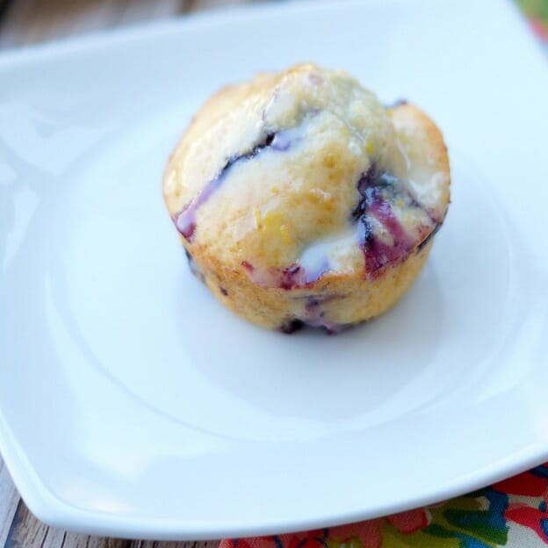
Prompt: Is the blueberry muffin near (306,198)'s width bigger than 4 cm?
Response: yes

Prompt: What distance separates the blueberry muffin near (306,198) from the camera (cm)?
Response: about 38.6 cm

